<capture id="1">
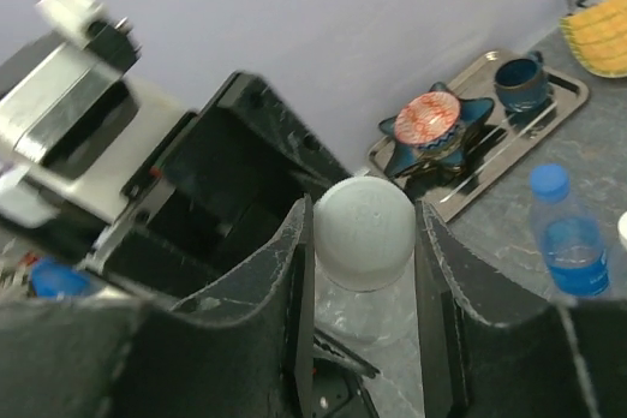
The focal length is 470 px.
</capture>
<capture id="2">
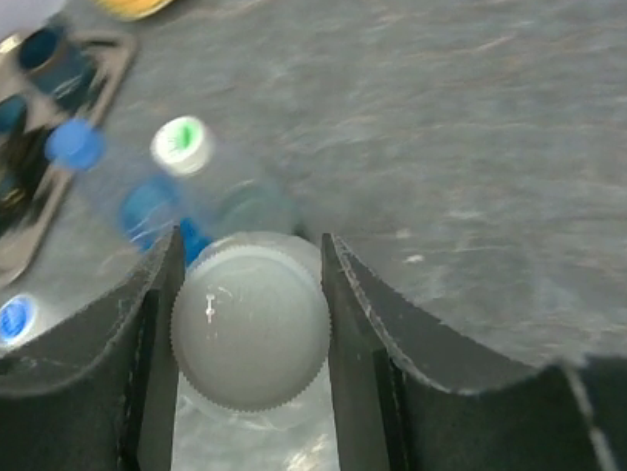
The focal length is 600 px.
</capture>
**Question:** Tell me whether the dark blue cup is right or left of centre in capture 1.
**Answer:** right

